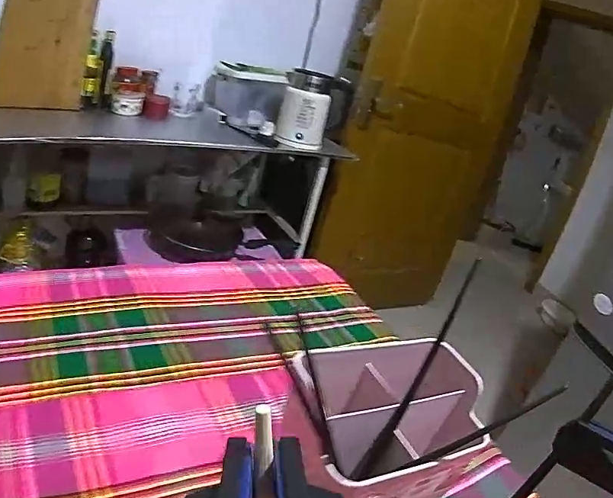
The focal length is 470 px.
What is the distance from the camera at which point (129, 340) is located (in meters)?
0.480

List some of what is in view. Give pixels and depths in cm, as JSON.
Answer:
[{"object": "wooden door", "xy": [439, 87], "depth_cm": 168.3}, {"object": "pink divided utensil holder", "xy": [424, 483], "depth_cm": 31.0}]

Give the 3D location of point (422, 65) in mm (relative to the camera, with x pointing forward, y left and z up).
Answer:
(1590, -424, 681)

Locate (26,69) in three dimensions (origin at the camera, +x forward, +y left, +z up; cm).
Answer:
(123.0, 86.3, 61.9)

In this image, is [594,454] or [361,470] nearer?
[594,454]

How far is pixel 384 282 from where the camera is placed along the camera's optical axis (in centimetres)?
207.9

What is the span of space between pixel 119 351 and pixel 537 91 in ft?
12.363

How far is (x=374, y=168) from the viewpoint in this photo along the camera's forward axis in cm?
170.9

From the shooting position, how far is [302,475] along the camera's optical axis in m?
0.096

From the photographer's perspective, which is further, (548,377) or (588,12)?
(588,12)

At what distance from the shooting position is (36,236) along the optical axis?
4.736 ft

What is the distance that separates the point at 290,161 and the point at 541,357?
1.639m

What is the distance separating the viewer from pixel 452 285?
2652mm

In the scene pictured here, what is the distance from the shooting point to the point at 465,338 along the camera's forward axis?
7.097 ft

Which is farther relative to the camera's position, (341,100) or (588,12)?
(588,12)

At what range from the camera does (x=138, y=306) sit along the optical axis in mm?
545

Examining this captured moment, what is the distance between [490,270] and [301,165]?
6.361 feet

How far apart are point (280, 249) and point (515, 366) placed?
4.240 feet
